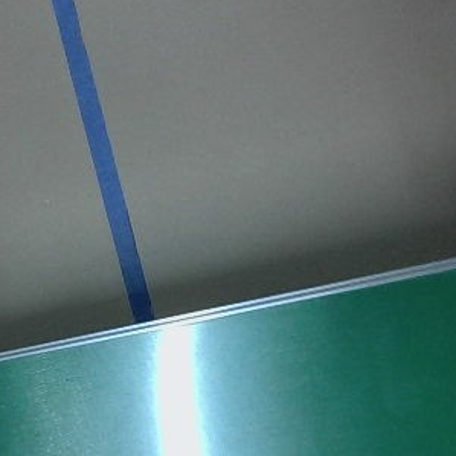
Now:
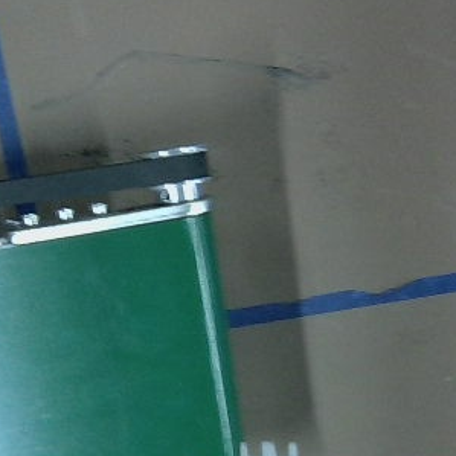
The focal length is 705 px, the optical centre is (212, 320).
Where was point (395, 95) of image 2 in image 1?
out of view
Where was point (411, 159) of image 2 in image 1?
out of view
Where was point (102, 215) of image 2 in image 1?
out of view
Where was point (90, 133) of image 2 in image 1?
out of view
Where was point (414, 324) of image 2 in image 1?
out of view
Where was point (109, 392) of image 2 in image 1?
out of view
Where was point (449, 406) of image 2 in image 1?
out of view
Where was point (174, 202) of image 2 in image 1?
out of view
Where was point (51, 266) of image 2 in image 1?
out of view
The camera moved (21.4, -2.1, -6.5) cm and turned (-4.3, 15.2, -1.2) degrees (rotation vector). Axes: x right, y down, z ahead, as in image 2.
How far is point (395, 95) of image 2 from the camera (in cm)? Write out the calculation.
Match in image 1: out of view, so can't triangulate
Depth ~ 33.0 cm
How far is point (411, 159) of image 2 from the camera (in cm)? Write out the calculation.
Match in image 1: out of view, so can't triangulate
Depth ~ 33.7 cm
